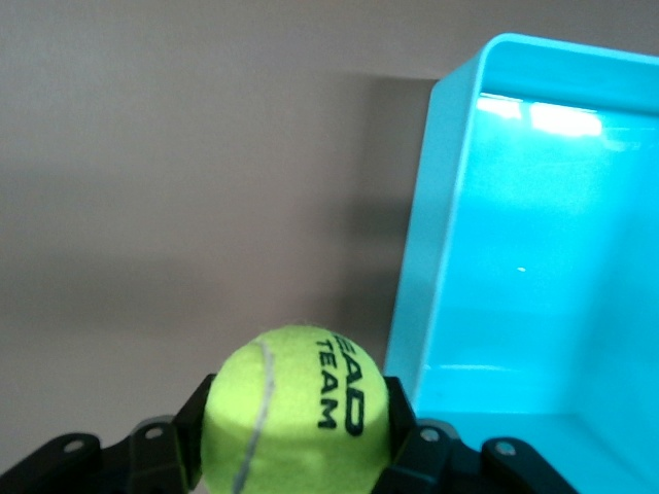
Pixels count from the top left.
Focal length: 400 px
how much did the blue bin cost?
Can't tell from the photo.
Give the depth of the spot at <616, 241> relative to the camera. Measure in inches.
14.3 in.
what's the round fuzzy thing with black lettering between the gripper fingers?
It's a tennis ball.
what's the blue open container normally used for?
It's normally used for holding or storing things.
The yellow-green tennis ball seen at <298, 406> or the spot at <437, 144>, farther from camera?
The spot at <437, 144>.
